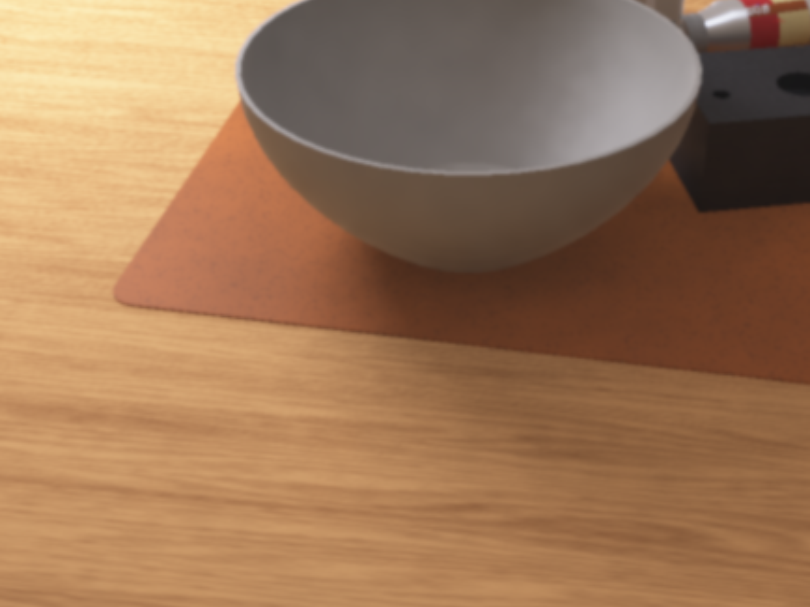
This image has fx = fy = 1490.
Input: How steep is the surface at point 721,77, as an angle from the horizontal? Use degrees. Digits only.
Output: 0
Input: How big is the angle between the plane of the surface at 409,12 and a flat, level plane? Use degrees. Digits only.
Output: 73
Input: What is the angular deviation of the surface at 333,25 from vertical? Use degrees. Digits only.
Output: 16
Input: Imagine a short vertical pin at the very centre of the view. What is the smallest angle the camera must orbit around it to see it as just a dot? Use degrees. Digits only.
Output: 56
